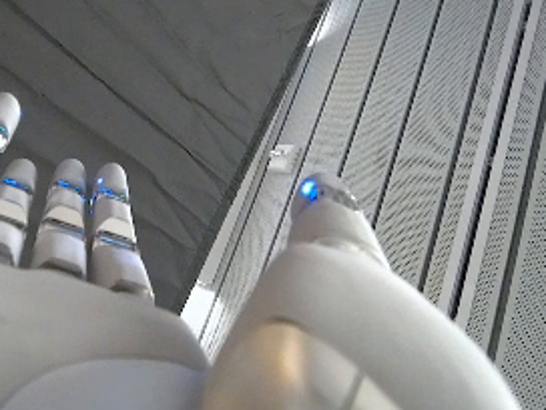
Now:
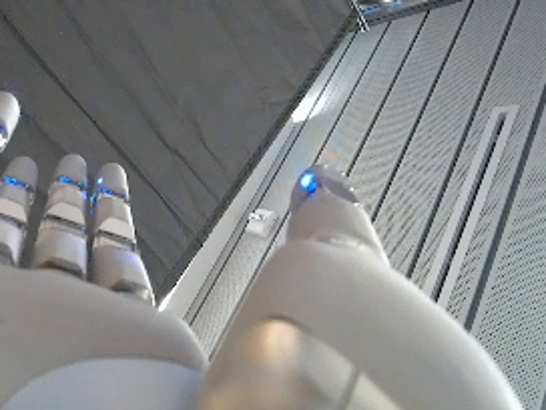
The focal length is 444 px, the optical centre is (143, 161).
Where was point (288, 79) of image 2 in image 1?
[301, 0]
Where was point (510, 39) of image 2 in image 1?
out of view
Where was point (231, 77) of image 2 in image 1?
[243, 9]
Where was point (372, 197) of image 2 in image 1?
[396, 112]
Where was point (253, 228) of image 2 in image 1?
[276, 165]
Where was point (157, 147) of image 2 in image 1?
[176, 100]
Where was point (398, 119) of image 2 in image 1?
[413, 25]
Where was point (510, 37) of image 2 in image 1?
out of view
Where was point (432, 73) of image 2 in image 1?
out of view
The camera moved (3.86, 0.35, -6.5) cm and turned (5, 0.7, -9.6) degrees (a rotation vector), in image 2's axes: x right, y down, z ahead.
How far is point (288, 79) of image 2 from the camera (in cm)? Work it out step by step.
Same point in image 1: (301, 0)
Lens distortion: small, but non-square pixels can throw off triangulation
Depth by eye ≈ 117.4 cm
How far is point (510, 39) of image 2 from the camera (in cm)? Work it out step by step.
Same point in image 1: out of view, so can't triangulate
Depth by eye ≈ 182.2 cm
